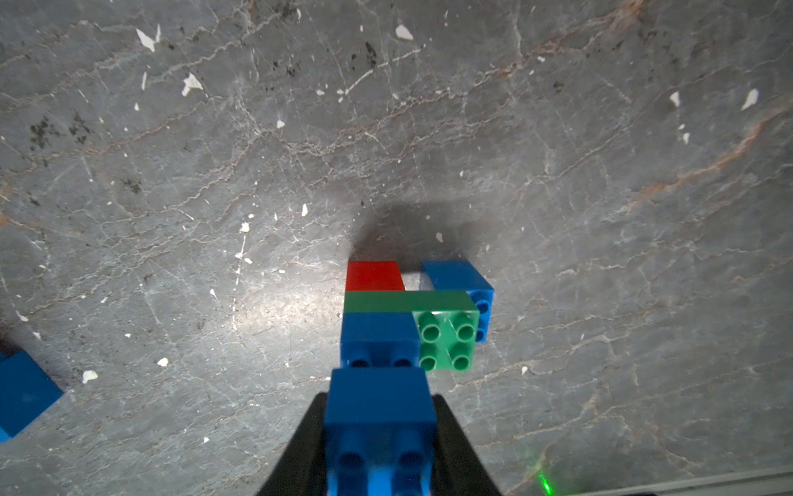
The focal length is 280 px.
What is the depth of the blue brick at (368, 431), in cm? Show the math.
True size ≈ 2.9 cm
Endpoints: (325, 431), (436, 431)
Size in pixels = 436 - 325 = 111 px
Distance from the camera = focal length × true size / size in pixels = 280 × 2.9 / 111 = 7.3 cm
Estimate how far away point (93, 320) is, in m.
0.180
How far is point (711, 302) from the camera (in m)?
0.209
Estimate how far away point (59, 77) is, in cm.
13.8
